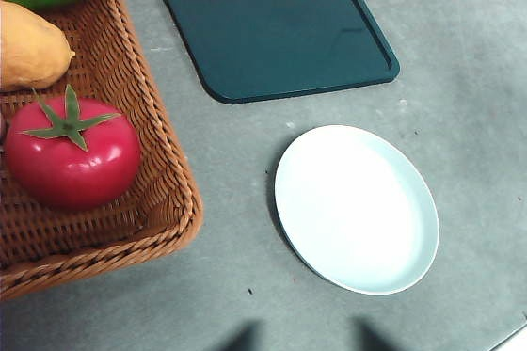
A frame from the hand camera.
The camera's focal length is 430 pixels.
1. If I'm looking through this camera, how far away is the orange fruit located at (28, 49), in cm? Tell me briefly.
Depth: 30.5 centimetres.
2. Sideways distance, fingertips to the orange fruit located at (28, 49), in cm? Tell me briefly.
My estimate is 20.1 centimetres left.
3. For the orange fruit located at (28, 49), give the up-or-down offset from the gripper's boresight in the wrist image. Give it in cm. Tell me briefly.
That's 8.3 centimetres up, gripper frame.
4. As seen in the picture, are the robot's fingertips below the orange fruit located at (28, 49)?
Yes.
